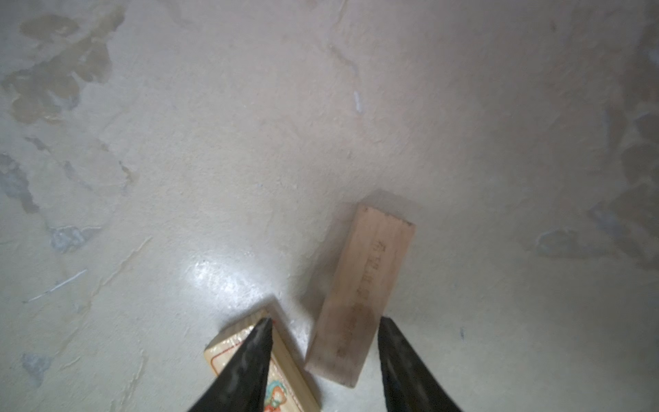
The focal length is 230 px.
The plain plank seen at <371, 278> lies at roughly 10.2cm from the camera.
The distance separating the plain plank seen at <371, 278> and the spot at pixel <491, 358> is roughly 7.7cm.
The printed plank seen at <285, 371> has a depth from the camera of 10.8cm.
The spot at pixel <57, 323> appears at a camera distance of 12.3cm.
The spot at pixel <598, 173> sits 10.8cm from the camera.
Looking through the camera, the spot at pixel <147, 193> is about 11.6cm away.
